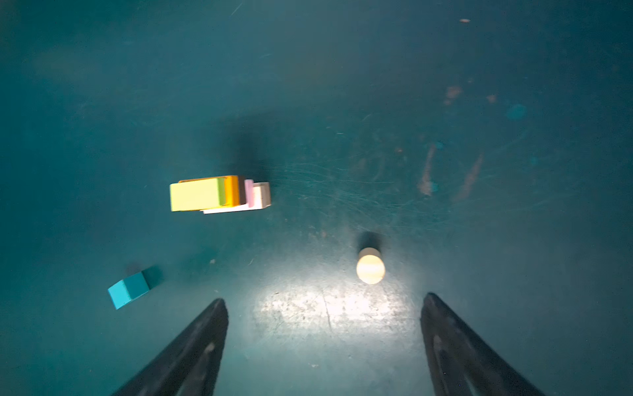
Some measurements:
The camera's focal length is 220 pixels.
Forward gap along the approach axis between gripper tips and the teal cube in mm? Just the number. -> 154
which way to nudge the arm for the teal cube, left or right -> left
